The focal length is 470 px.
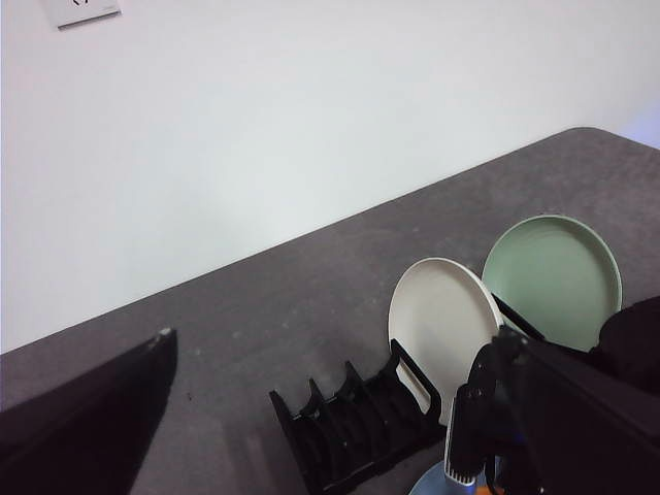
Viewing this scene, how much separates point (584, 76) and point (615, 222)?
0.415 metres

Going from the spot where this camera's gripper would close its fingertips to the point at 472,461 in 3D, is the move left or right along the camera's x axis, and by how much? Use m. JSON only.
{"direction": "right", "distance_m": 0.101}

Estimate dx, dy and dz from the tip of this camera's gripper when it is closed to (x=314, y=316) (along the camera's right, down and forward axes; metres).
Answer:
(-0.040, 0.086, 0.647)

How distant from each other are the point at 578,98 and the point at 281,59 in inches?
28.86

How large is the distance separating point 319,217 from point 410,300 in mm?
397

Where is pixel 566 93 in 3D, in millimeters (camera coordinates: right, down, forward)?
(521, -353, 1073)

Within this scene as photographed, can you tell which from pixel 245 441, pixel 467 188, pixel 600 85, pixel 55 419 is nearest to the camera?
pixel 55 419

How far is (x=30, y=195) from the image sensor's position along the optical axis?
2.332 feet

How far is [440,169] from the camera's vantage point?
1043mm

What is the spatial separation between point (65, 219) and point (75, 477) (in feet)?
2.533

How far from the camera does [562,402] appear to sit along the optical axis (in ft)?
0.331

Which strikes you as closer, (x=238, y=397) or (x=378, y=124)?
(x=238, y=397)

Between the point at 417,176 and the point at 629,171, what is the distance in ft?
1.399

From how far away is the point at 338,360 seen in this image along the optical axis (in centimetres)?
69.8

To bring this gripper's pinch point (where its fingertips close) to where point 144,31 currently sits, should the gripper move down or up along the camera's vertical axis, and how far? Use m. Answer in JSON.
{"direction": "up", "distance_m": 0.331}

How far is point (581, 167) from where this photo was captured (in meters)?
1.001

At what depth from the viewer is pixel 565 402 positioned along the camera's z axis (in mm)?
100

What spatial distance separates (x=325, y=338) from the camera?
73.6cm

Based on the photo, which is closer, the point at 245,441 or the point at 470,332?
the point at 470,332

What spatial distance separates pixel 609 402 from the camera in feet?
0.289

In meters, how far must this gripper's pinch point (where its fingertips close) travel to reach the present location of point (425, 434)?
0.480

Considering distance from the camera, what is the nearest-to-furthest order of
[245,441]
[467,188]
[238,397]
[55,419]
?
[55,419], [245,441], [238,397], [467,188]

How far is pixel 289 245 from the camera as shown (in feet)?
3.126

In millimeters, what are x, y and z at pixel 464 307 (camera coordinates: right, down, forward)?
(150, 71, 555)

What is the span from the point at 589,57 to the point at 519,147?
236mm

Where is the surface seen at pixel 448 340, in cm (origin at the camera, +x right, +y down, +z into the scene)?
(13.6, 11.4, 57.8)

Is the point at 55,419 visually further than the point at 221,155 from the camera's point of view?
No
